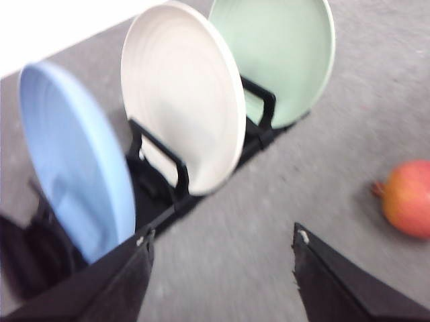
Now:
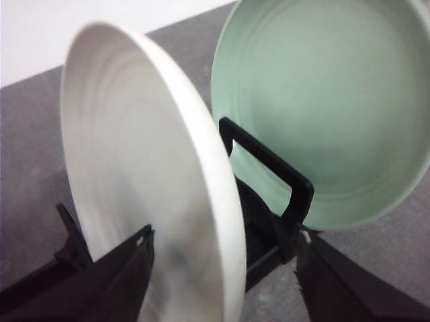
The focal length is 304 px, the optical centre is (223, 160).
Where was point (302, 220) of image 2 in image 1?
[270, 121]
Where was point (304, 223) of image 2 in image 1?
[271, 124]
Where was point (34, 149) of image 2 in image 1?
hidden
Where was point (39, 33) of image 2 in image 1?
[57, 19]
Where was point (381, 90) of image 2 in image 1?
[308, 36]
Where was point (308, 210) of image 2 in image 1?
[273, 113]
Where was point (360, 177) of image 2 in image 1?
[301, 89]
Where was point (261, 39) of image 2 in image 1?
[236, 11]
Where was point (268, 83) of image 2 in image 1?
[243, 41]
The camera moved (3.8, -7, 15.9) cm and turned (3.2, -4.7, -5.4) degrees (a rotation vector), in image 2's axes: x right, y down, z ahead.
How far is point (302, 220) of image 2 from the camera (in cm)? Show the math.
In image 1: (270, 121)
Lens distortion: small
With the camera's turn undone = (270, 121) rotated by (-3.2, 4.7, 5.4) degrees = (298, 143)
Disparity in y = 143 - 220 = -77 px
Pixels from centre = 143 - 160 = -17 px
Depth = (focal length * move down - pixels from centre * move ahead) / disparity = (304 * (-7) - (-17) * 15.9) / (-77) = (-2128 - (-270.3)) / (-77) = -1857.7 / (-77) = 24.1 cm
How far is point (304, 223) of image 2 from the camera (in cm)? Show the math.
In image 1: (271, 124)
Lens distortion: small
With the camera's turn undone = (271, 124) rotated by (-3.2, 4.7, 5.4) degrees = (299, 147)
Disparity in y = 147 - 223 = -76 px
Pixels from centre = 147 - 160 = -13 px
Depth = (focal length * move down - pixels from centre * move ahead) / disparity = (304 * (-7) - (-13) * 15.9) / (-76) = (-2128 - (-206.7)) / (-76) = -1921.3 / (-76) = 25.3 cm
